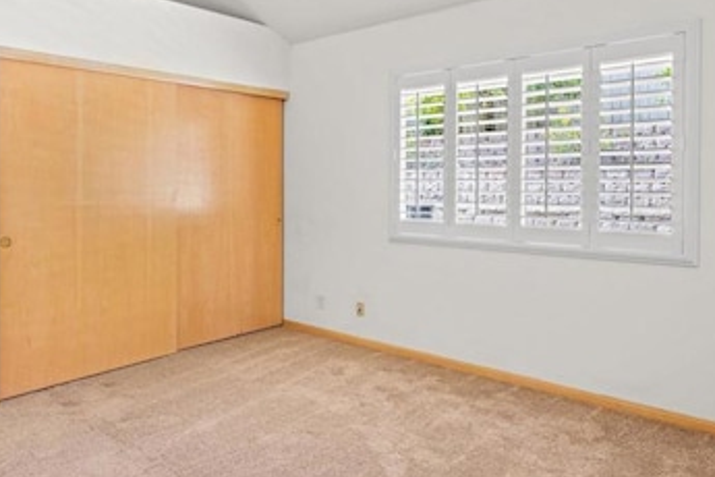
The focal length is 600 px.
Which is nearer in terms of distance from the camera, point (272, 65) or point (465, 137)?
point (465, 137)

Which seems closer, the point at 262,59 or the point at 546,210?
the point at 546,210

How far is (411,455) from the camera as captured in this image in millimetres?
2990

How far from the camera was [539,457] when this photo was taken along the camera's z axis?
302cm

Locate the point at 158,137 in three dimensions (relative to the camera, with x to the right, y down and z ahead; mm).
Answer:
(-1444, -728, 4188)

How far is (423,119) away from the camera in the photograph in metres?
4.39

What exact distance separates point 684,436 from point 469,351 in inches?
51.7

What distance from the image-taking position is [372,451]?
3.01m

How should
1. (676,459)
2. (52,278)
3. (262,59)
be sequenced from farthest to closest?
1. (262,59)
2. (52,278)
3. (676,459)

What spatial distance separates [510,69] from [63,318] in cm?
326

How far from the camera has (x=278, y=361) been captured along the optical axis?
4.35 m

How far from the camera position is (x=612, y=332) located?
12.0ft

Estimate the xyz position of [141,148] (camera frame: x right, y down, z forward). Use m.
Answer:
(-1.53, -0.64, 4.08)

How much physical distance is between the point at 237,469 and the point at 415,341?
2.03 metres

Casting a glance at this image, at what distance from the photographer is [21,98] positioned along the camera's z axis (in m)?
3.38

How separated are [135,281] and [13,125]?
133cm

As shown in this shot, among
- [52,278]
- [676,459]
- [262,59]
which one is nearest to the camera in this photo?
[676,459]

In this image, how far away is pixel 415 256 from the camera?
4487 mm

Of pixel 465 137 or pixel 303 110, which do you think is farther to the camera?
pixel 303 110

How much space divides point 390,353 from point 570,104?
2.17 metres

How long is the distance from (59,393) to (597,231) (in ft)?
11.0

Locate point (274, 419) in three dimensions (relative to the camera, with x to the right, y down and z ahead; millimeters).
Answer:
(-467, 978, 3338)

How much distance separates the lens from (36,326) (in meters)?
3.56
